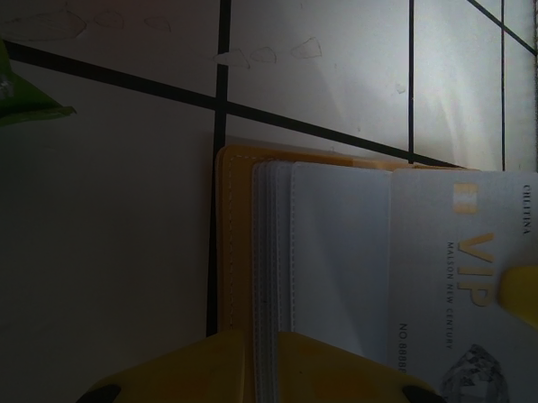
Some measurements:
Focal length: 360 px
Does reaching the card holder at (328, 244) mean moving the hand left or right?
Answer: Right.
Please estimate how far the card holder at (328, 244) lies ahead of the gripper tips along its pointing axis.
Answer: 30 millimeters.
